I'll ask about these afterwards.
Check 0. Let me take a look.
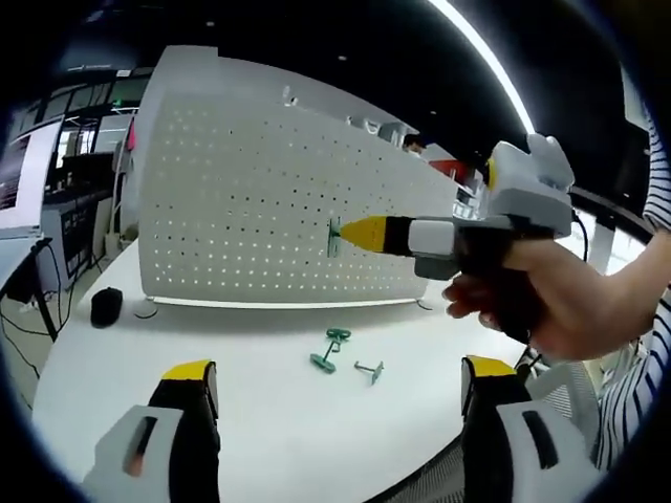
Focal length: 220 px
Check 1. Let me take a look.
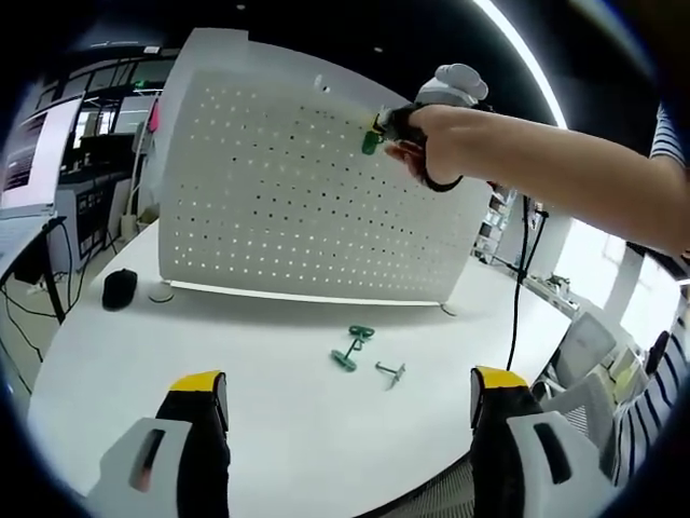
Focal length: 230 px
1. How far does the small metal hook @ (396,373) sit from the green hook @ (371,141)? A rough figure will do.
15 in
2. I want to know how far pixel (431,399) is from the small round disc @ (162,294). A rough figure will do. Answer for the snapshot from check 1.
18 in
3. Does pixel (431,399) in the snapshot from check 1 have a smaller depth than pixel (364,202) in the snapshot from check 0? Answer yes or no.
Yes
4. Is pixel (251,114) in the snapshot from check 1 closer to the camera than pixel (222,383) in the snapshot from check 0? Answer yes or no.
No
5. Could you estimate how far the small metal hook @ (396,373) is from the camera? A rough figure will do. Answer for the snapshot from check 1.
12 in
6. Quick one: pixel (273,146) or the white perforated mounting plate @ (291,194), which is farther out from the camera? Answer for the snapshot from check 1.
The white perforated mounting plate @ (291,194)
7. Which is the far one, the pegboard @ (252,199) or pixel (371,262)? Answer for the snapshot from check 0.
Pixel (371,262)
